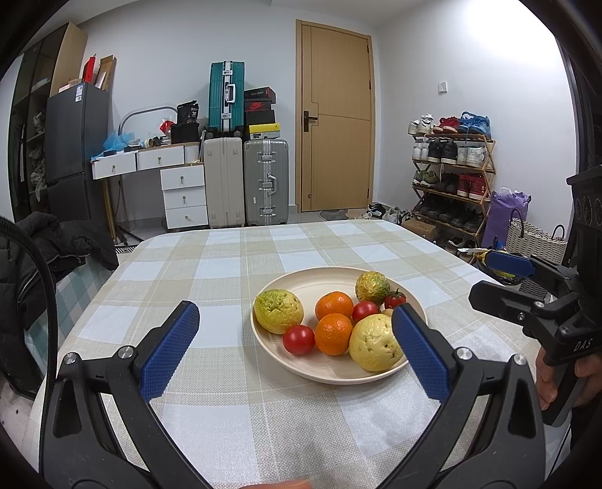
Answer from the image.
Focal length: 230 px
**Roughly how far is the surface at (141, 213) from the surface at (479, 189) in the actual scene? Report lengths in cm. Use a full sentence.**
The distance separating the surface at (141, 213) and the surface at (479, 189) is roughly 314.7 centimeters.

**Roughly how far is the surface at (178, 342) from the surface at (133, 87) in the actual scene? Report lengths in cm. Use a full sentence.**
The distance separating the surface at (178, 342) and the surface at (133, 87) is roughly 284.6 centimeters.

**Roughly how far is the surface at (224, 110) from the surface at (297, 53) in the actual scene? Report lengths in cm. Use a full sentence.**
The distance separating the surface at (224, 110) and the surface at (297, 53) is roughly 126.1 centimeters.

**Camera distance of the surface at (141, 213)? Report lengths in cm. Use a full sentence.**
From where the picture was taken, the surface at (141, 213) is about 209.8 centimeters away.

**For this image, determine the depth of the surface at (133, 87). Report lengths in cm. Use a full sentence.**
Seen from the camera, the surface at (133, 87) lies at a depth of 164.6 centimeters.

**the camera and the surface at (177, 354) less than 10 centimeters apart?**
Yes

